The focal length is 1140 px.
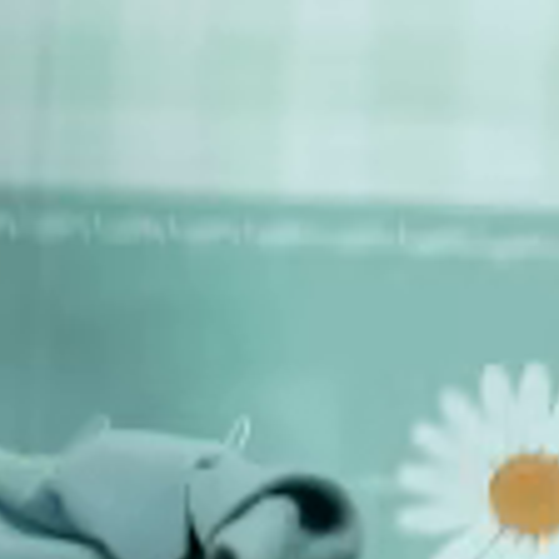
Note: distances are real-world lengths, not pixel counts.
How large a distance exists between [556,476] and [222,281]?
18.0 cm

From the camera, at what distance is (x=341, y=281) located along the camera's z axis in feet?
1.784

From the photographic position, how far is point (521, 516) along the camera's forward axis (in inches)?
20.82

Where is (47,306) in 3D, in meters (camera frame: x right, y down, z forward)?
(-0.111, 0.013, 0.545)

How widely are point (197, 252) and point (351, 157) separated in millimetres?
86

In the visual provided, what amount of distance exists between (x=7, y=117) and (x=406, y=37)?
0.195 meters

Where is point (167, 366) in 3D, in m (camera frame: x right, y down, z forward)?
(-0.054, 0.042, 0.542)

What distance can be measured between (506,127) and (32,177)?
8.92 inches

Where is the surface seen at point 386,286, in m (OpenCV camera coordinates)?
(0.050, 0.004, 0.543)

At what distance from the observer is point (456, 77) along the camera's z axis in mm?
551

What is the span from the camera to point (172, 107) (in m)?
0.553

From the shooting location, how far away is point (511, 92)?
549mm

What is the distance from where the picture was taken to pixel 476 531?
528mm

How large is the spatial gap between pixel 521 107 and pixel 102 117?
19.9 cm

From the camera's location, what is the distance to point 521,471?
53.1 cm

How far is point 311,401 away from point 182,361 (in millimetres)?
64

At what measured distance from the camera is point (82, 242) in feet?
1.797

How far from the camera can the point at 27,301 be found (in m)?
0.545
